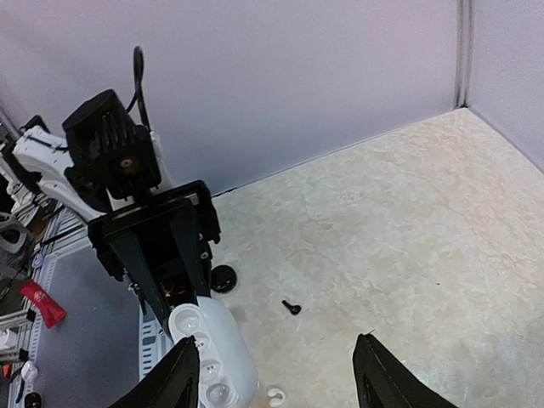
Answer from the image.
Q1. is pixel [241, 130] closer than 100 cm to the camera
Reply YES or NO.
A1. YES.

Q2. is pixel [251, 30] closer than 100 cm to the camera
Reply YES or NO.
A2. YES.

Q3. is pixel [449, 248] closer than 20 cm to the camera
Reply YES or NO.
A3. NO.

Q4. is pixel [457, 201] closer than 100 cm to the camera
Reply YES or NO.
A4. YES.

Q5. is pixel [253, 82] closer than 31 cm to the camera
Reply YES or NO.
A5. NO.

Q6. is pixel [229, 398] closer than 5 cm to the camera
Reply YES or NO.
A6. NO.

